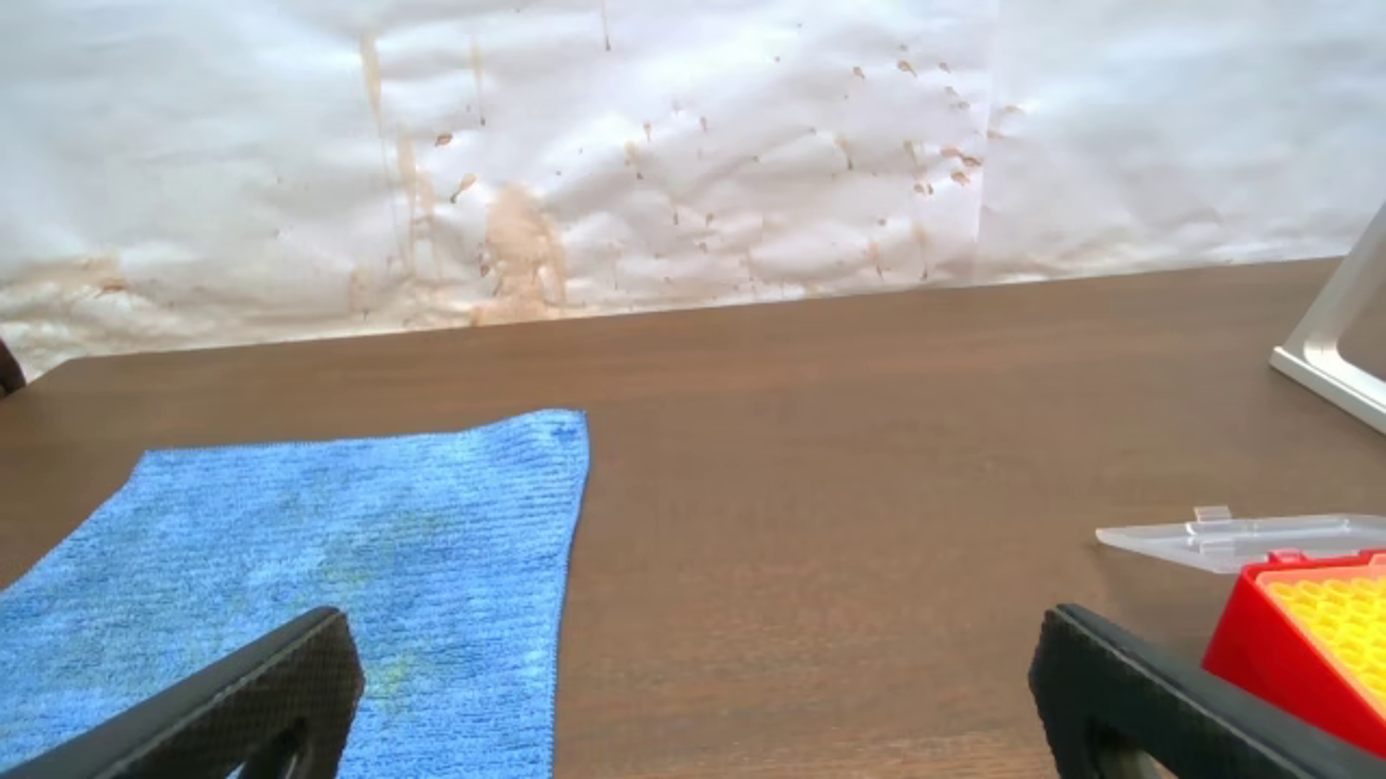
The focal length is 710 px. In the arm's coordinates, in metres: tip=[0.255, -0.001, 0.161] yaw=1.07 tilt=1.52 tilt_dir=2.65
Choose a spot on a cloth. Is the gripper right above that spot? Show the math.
Cloth: pixel (406, 529)
Where the gripper would land: below the picture
Gap right in the picture ≈ -0.172 m
Gap up in the picture ≈ 0.215 m
Picture right, in the arm's axes = (cos(yaw), sin(yaw)) = (cos(1.07), sin(1.07)) = (0.480, 0.877)
Picture up, in the arm's axes = (-sin(yaw), cos(yaw)) = (-0.877, 0.480)
Move = gap right × picture right + gap up × picture up = -0.172 × (0.480, 0.877) + 0.215 × (-0.877, 0.480) = (-0.271, -0.048) m
Target = tip + move = (0.255, -0.001) + (-0.271, -0.048) = (-0.016, -0.049) m
Length of the move = √((-0.271)² + (-0.048)²) = 0.275 m
Lined up (within 0.02 m)? 0.275 ≥ 0.02, so no
